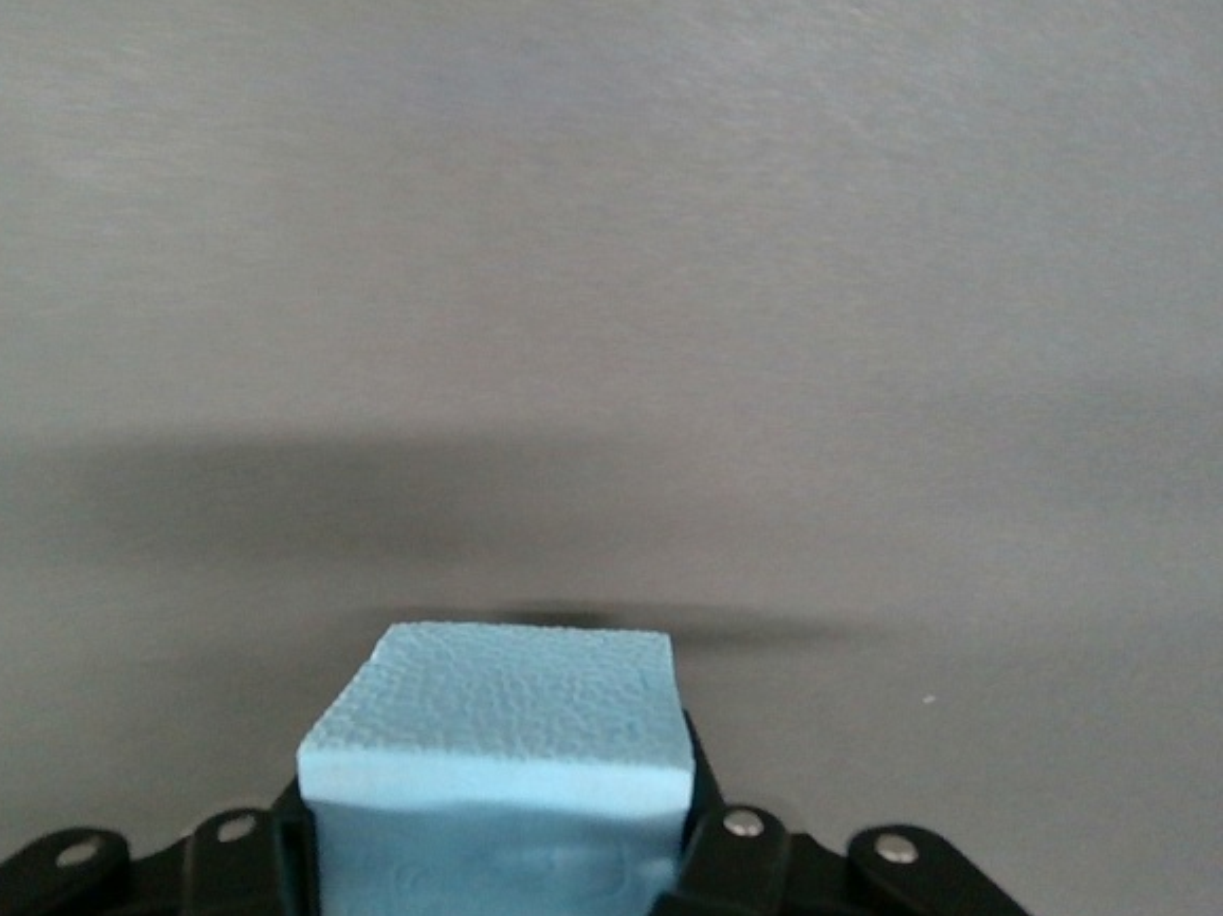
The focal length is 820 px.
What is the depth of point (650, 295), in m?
0.187
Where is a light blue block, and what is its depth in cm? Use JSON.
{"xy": [496, 775], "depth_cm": 12.1}
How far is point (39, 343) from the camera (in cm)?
19.3
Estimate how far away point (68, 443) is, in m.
0.199
